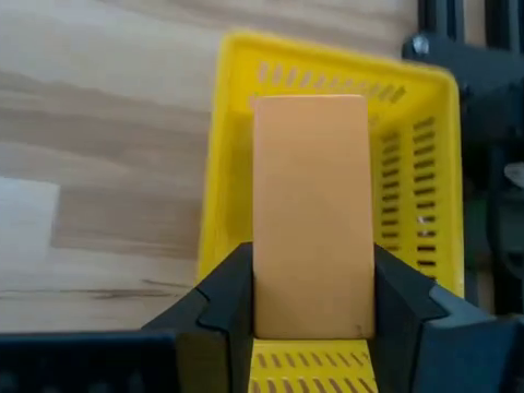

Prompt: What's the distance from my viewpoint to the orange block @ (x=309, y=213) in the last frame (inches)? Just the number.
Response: 3.4

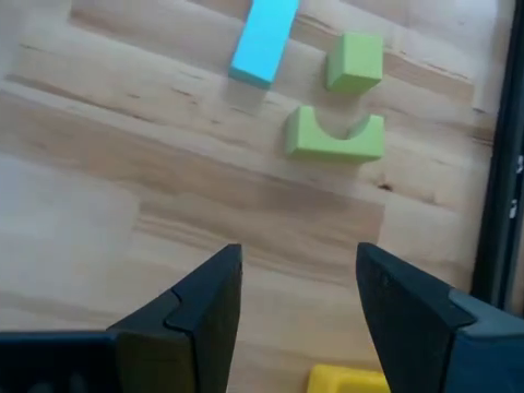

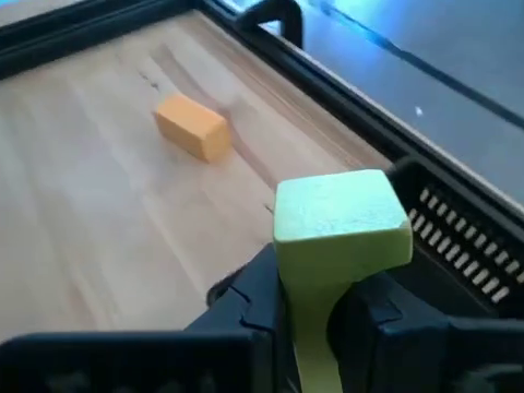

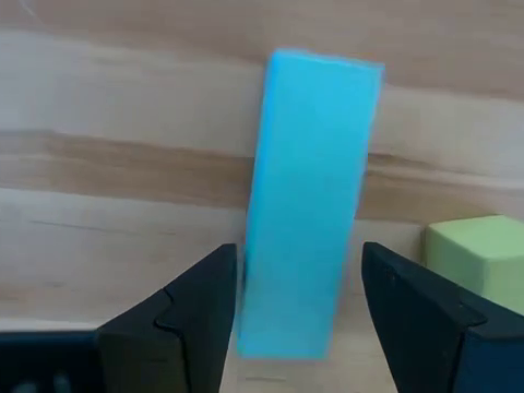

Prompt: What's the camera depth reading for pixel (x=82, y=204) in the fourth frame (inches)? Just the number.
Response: 4.5

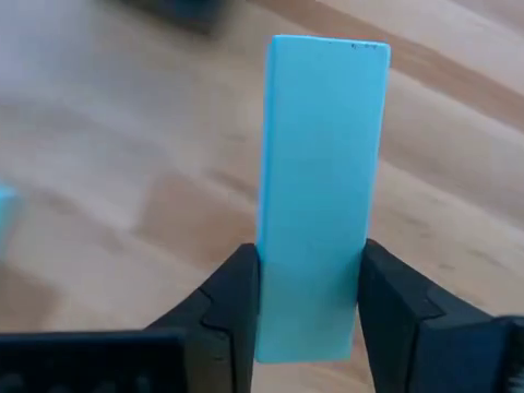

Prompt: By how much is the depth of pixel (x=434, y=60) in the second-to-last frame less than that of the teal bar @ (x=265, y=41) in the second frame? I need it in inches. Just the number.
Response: 5.0

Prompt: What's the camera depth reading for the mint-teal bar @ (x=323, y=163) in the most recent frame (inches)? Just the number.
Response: 3.6

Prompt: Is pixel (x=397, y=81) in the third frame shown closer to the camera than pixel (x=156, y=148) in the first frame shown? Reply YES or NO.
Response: NO

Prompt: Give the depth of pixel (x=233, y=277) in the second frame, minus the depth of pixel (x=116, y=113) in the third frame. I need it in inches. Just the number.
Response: -10.3

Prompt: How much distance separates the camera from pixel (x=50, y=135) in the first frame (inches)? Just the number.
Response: 7.3

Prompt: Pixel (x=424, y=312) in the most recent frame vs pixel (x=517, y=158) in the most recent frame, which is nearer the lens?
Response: pixel (x=424, y=312) in the most recent frame

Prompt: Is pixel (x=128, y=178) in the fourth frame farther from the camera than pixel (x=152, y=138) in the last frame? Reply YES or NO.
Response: NO

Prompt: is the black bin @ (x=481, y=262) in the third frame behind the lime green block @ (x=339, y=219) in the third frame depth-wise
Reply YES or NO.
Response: YES

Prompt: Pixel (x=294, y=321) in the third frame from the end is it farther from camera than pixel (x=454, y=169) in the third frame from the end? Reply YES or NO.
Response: NO

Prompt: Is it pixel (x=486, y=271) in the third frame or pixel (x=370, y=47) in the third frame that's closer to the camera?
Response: pixel (x=486, y=271) in the third frame

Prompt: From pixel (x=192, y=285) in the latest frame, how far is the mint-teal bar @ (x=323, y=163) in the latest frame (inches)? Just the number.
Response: 4.8

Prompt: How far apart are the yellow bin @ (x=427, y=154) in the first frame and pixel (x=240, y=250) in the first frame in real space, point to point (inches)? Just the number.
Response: 4.8

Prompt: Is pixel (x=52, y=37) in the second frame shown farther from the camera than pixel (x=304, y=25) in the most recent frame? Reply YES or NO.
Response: YES

